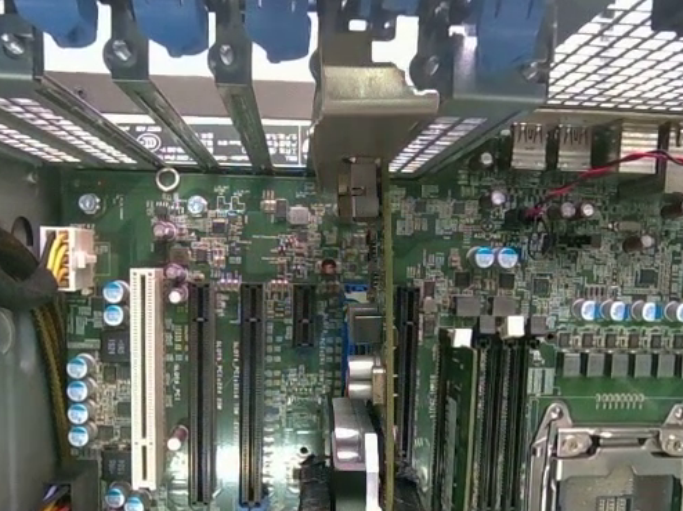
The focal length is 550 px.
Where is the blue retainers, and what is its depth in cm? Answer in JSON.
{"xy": [173, 10], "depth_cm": 9.3}
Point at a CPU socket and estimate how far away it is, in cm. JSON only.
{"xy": [614, 495], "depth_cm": 23.3}
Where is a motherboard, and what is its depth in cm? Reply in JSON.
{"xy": [275, 250], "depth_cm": 21.8}
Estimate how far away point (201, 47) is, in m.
0.10
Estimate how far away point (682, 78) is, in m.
0.15
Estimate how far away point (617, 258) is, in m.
0.23
